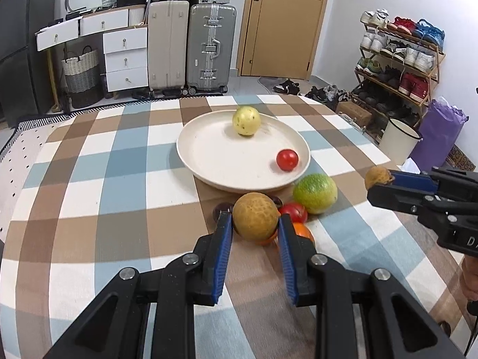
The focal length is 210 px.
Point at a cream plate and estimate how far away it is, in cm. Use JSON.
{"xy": [227, 160], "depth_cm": 39.8}
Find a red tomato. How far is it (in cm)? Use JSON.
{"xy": [288, 158], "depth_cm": 37.8}
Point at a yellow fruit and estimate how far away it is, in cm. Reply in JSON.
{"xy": [255, 214], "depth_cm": 11.5}
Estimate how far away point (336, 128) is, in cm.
59.4
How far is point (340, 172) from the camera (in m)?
0.431
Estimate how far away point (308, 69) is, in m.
2.891
